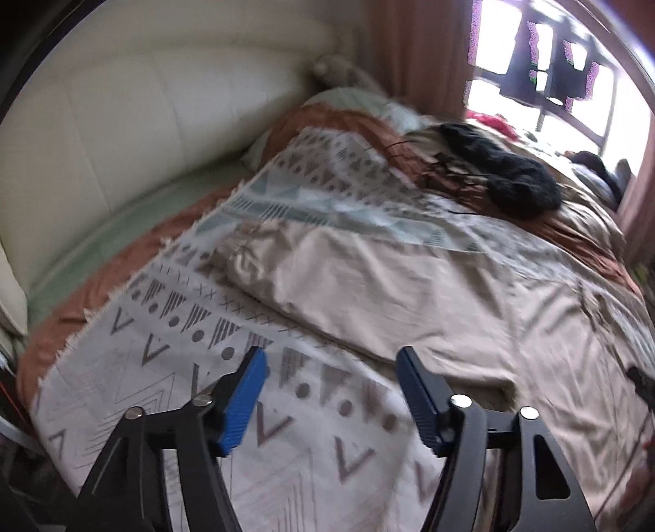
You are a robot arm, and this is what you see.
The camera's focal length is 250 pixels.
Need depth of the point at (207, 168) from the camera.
Roughly 583 millimeters
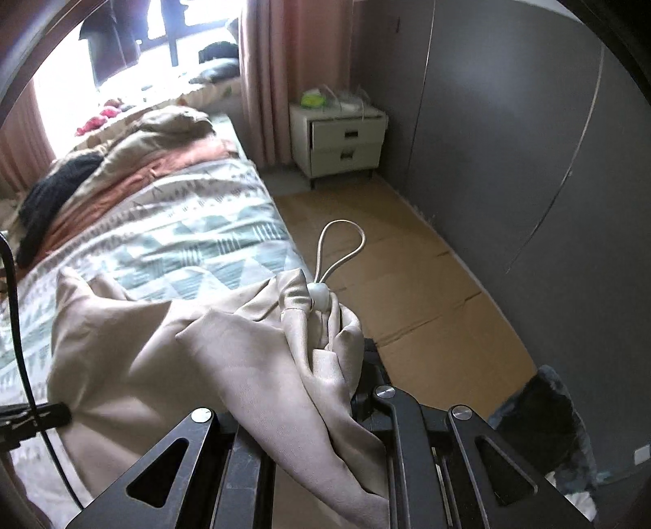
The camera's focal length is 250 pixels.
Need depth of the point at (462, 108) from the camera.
Roughly 703 millimeters
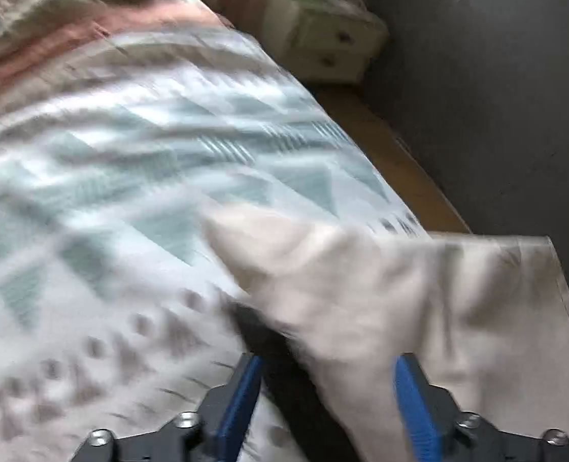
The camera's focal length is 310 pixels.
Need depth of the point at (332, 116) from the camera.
Roughly 1239 millimeters
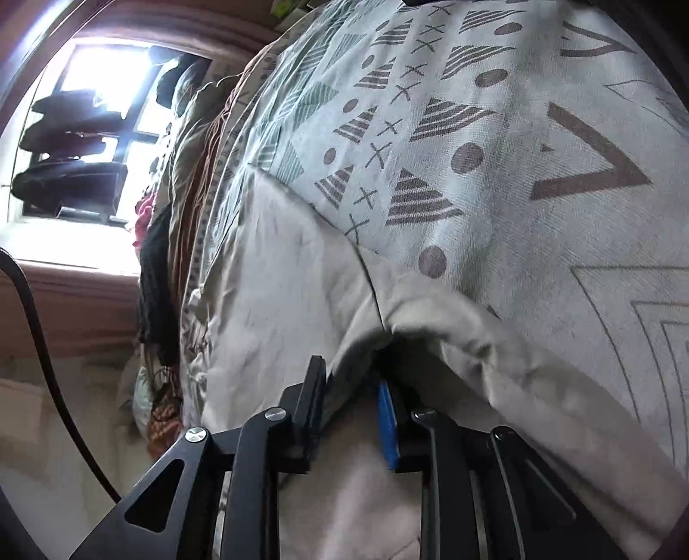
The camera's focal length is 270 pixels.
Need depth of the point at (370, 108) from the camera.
Roughly 134 millimeters
